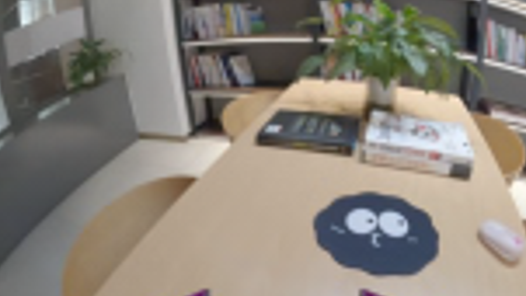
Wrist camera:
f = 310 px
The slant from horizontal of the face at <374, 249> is 1°.
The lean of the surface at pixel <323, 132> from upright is 89°.
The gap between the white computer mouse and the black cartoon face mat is 7.9 cm.
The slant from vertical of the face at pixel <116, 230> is 36°.
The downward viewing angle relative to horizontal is 28°.
